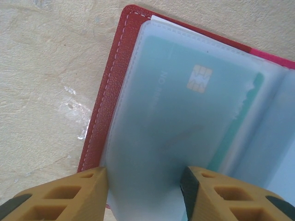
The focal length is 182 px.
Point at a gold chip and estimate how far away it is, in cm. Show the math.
Pixel: (199, 78)
Edge pixels: (194, 90), (204, 66)
Apparent size = sqrt((204 - 194)^2 + (90 - 66)^2) = 26 px
Physical size ≈ 1.1 cm
Depth = focal length * physical size / apparent size = 182 * 1.1 / 26 = 7.7 cm
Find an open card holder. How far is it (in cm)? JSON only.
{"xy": [103, 110], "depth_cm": 9.2}
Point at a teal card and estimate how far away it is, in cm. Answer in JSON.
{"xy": [184, 106], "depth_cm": 8.2}
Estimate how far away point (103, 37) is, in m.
0.088
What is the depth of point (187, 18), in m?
0.082
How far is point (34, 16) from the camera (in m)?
0.090
